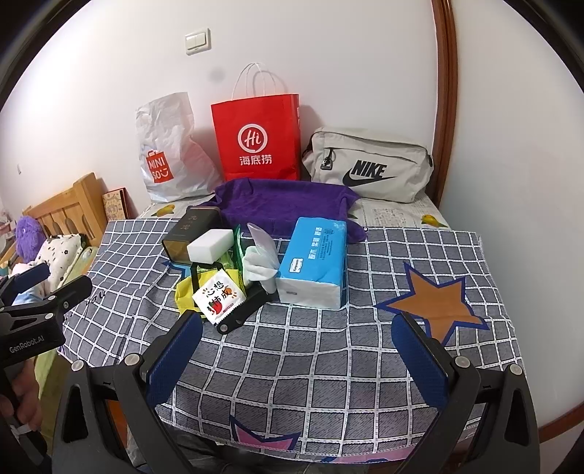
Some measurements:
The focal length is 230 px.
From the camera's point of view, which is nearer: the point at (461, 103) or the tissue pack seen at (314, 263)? Pretty sure it's the tissue pack seen at (314, 263).
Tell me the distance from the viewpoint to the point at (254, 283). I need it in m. Approximately 0.331 m.
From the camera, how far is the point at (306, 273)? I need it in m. The point at (306, 273) sits about 0.297 m away.
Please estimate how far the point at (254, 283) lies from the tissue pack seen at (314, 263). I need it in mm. Best guess: 96 mm.
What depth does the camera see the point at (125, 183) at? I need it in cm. The camera is 76.0 cm from the point at (125, 183).
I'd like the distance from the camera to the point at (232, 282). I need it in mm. It's about 315 mm away.
